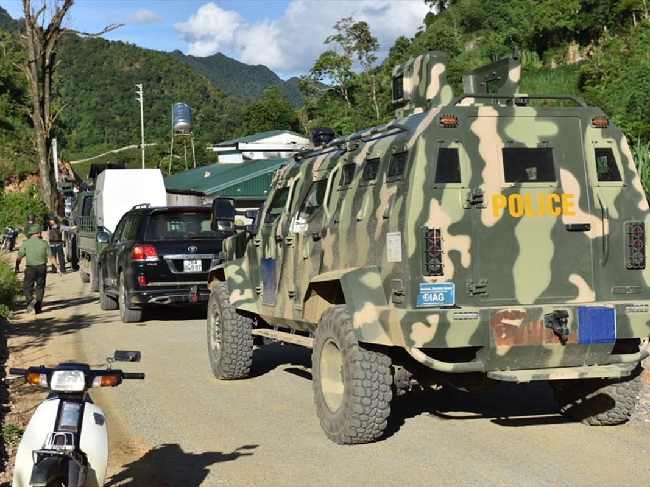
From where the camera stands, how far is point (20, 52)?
72394mm

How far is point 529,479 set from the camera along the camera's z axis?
623cm

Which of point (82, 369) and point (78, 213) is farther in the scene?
point (78, 213)

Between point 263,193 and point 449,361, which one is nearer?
point 449,361

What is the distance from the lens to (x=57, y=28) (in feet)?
113

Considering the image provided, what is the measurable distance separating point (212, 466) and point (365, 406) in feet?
3.91

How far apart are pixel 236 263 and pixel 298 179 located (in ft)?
5.03

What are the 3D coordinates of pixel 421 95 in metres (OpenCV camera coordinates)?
(0.81, -1.25, 7.90)

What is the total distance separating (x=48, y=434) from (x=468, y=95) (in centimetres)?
390

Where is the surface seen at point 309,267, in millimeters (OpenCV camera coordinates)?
(-134, 212, 8281)

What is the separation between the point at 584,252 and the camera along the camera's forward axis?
704 cm

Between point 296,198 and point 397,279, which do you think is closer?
point 397,279

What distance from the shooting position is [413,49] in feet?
227

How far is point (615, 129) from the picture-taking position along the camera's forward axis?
7288 millimetres

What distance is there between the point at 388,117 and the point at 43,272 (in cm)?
3495

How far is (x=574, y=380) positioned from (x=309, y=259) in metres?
2.47

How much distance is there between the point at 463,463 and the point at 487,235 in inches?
64.7

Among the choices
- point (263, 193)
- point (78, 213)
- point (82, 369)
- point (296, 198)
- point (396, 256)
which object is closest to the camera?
point (82, 369)

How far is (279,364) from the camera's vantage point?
37.0 ft

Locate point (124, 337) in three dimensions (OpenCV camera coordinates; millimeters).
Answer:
(-2960, 1390, 13846)

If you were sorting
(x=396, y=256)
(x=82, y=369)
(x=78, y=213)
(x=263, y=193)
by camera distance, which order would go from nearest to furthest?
(x=82, y=369) → (x=396, y=256) → (x=78, y=213) → (x=263, y=193)

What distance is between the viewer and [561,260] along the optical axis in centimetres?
700

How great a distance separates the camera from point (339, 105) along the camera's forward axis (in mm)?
60442
